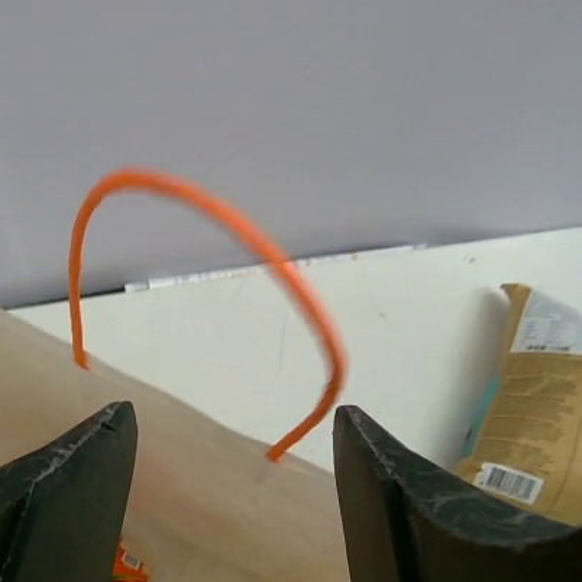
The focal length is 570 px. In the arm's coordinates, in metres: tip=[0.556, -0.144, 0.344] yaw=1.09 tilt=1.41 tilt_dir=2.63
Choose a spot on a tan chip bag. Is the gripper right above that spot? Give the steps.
Tan chip bag: at (579, 420)
Spot straight below the gripper: (165, 579)
Gap right in the image ≈ 0.292 m
Gap up in the image ≈ 0.107 m
Image right, in the arm's axes = (cos(yaw), sin(yaw)) = (cos(1.09), sin(1.09)) = (0.462, 0.887)
Image up, in the arm's axes = (-sin(yaw), cos(yaw)) = (-0.887, 0.462)
Move = gap right × image right + gap up × image up = 0.292 × (0.462, 0.887) + 0.107 × (-0.887, 0.462) = (0.040, 0.308) m
New position = tip + move = (0.556, -0.144) + (0.040, 0.308) = (0.596, 0.164) m
Length of the move = √(0.040² + 0.308²) = 0.311 m
Lined up (within 0.02 m)? 0.311 ≥ 0.02, so no
